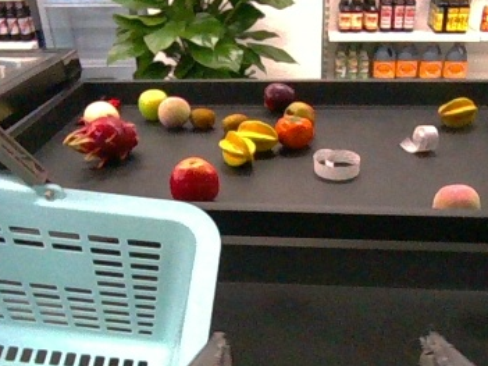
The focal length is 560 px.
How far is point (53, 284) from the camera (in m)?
0.455
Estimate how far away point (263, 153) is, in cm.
124.4
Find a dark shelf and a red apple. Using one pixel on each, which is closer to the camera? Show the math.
Dark shelf: at (380, 181), depth ≈ 112.2 cm
Red apple: at (192, 178), depth ≈ 101.9 cm
Comparison: 101.9 < 112.2
Closer: red apple
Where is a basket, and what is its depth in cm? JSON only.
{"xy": [34, 244], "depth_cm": 42.2}
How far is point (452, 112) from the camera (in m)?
1.344
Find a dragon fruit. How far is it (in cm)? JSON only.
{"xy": [100, 139], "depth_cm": 115.2}
